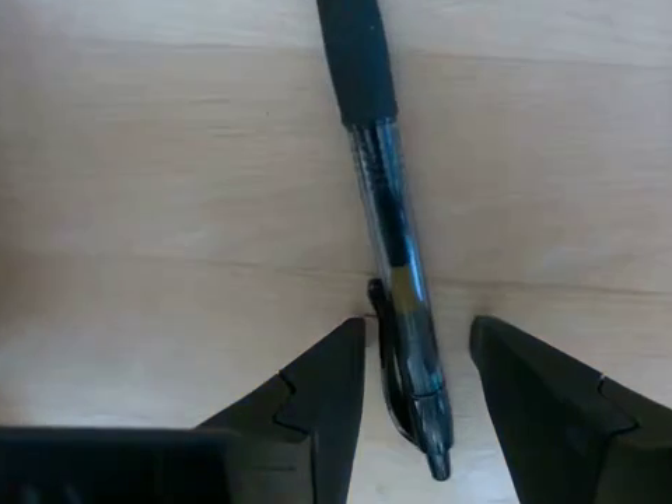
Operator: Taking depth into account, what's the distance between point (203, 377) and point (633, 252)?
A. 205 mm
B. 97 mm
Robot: B.
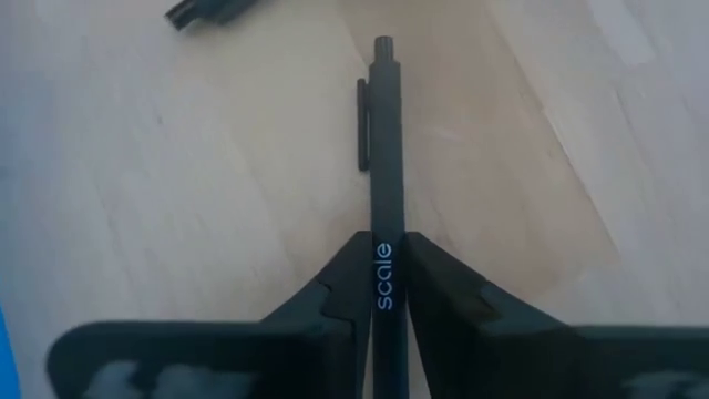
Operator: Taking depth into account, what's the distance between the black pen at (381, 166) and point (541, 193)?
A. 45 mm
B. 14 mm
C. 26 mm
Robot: A.
